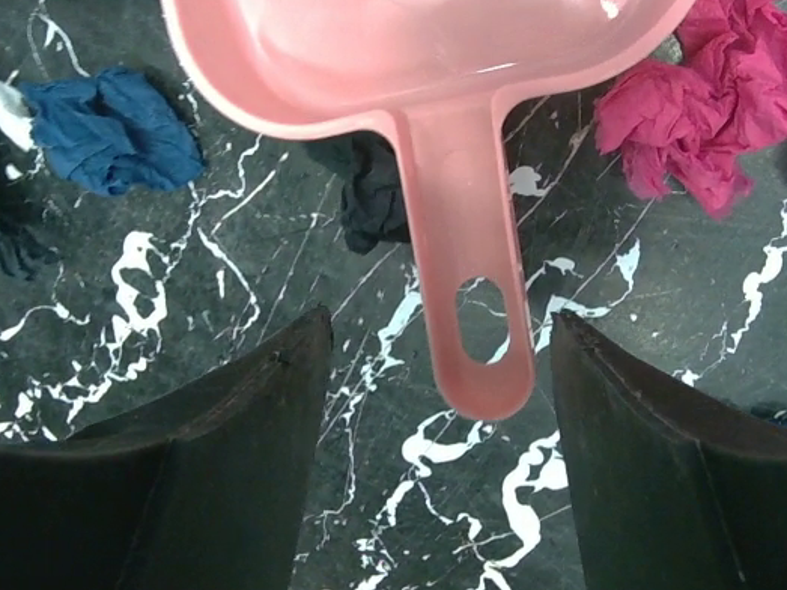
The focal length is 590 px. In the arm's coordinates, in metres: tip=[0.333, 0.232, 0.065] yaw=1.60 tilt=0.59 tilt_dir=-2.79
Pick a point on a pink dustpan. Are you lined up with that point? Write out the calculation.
Pink dustpan: at (395, 6)
Where the gripper would land: (441, 319)
Gap right in the picture ~ -0.022 m
Gap up in the picture ~ 0.079 m
Picture right, in the arm's axes = (cos(yaw), sin(yaw)) = (cos(1.60), sin(1.60)) = (-0.029, 1.000)
Picture up, in the arm's axes = (-sin(yaw), cos(yaw)) = (-1.000, -0.029)
Move = gap right * picture right + gap up * picture up = -0.022 * (-0.029, 1.000) + 0.079 * (-1.000, -0.029) = (-0.078, -0.024) m
Target = tip + move = (0.333, 0.232) + (-0.078, -0.024) = (0.255, 0.208) m
Distance to move = sqrt((-0.078)**2 + (-0.024)**2) = 0.082 m
Lined up (within 0.02 m)? 0.082 >= 0.02, so no
